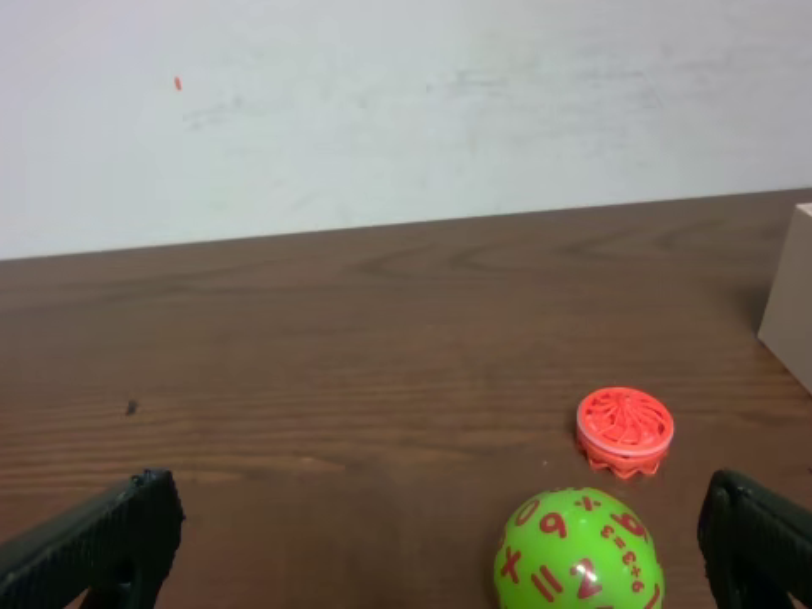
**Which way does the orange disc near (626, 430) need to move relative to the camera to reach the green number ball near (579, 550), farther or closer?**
closer

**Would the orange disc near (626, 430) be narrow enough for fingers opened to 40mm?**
no

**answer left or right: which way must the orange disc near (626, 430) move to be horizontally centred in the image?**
left

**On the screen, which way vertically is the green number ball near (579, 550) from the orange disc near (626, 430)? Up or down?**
down

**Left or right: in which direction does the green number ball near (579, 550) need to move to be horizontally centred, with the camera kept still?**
left

